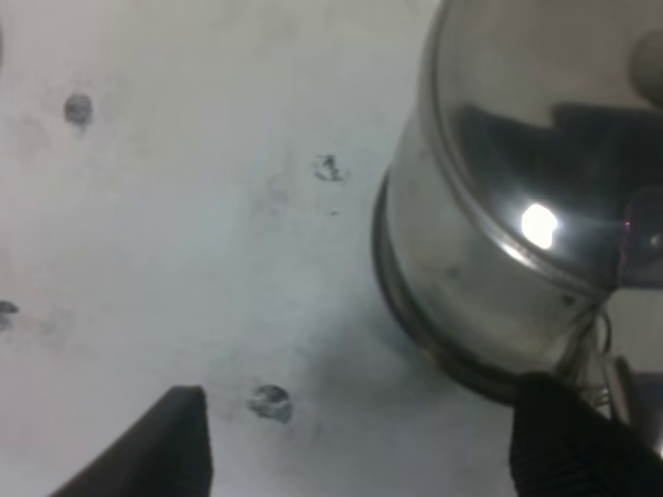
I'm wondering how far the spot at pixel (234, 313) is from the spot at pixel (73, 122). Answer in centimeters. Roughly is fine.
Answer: 9 cm
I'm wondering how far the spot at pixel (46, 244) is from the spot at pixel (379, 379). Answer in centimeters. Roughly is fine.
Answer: 11 cm
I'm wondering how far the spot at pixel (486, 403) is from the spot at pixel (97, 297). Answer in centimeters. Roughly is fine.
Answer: 12 cm
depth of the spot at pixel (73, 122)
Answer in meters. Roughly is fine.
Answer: 0.21 m
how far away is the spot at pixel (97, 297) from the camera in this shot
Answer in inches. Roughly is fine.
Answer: 7 in
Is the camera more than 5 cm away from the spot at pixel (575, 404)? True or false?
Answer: True
